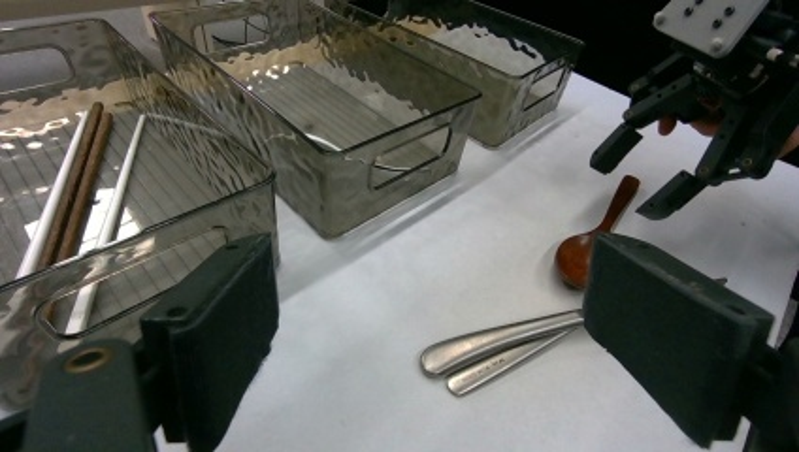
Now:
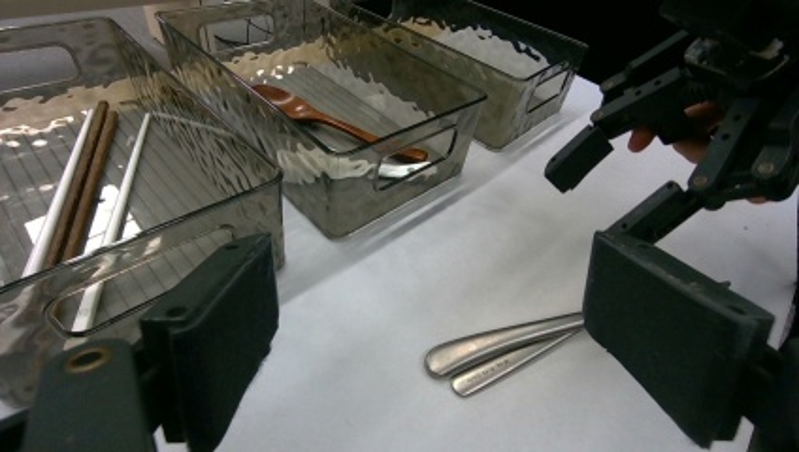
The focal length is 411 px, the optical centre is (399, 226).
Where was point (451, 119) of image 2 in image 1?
[445, 117]
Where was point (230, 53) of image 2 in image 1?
[226, 53]
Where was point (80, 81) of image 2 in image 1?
[74, 83]
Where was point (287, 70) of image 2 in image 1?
[283, 70]
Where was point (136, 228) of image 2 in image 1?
[130, 230]
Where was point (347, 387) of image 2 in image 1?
[342, 386]
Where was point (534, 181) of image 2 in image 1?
[530, 179]
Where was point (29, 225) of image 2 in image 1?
[27, 227]
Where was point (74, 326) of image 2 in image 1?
[68, 328]
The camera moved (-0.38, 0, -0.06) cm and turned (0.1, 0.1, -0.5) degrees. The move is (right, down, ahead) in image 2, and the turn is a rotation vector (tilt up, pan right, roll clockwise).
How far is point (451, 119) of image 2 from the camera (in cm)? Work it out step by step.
In image 1: (445, 117)
Lens distortion: small
Corrected for the turn = (445, 117) rotated by (-0.1, -0.1, 0.5) degrees = (445, 118)
Parallax in x = 445 − 451 = -6 px, too small to triangulate
Estimated depth ≈ 30.0 cm
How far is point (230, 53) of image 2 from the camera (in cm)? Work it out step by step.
In image 1: (226, 53)
Lens distortion: small
Corrected for the turn = (226, 53) rotated by (-0.1, -0.1, 0.5) degrees = (227, 52)
Parallax in x = 227 − 230 = -3 px, too small to triangulate
Estimated depth ≈ 42.1 cm
